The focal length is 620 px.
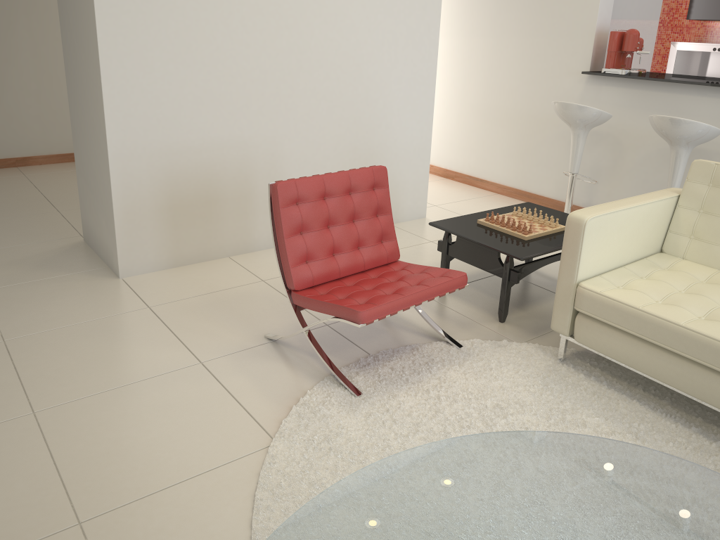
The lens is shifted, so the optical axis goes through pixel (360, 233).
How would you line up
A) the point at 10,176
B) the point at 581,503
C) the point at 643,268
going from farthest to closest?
the point at 10,176 → the point at 643,268 → the point at 581,503

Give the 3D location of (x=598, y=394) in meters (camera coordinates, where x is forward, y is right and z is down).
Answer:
(2.72, 1.04, 0.70)

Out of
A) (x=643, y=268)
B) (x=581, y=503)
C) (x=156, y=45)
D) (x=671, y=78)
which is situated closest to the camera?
(x=581, y=503)

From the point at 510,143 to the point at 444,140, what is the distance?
2.88 feet

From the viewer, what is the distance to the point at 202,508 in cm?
201

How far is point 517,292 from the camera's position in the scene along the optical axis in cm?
377

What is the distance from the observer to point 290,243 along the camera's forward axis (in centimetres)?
285

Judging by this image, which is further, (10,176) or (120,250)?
(10,176)

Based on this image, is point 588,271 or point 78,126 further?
point 78,126

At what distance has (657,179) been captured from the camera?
15.6 ft

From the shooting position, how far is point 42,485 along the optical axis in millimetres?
2083

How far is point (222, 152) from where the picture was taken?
392cm

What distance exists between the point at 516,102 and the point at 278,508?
14.9ft

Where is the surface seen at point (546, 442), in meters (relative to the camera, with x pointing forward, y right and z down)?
(1.75, 0.53, 0.59)

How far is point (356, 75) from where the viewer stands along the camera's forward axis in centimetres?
437

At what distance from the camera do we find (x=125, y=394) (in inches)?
102

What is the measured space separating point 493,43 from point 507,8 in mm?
327

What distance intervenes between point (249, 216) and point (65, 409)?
1915 mm

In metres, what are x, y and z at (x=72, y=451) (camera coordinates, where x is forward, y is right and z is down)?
(2.25, -1.04, 0.79)

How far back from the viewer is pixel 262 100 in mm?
3980

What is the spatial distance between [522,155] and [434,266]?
2.10 meters

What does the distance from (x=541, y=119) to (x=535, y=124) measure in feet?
0.24

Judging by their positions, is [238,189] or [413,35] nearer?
[238,189]
